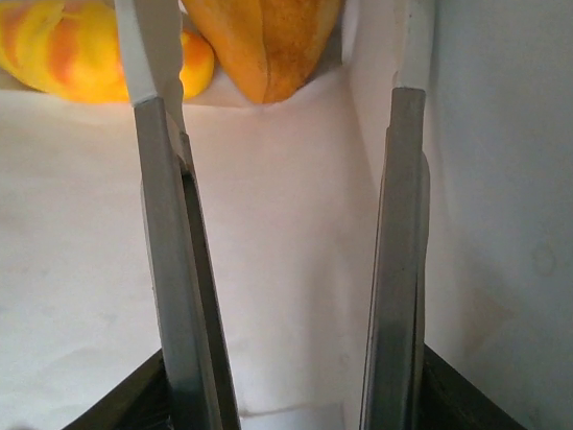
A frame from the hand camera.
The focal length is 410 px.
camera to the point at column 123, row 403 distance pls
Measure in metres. 0.064m
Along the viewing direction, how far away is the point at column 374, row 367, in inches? 2.8in
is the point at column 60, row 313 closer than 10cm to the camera No
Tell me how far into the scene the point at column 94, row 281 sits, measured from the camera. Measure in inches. 9.3in
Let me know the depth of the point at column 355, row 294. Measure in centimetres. 23.6cm
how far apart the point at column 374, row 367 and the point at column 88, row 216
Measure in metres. 0.216m
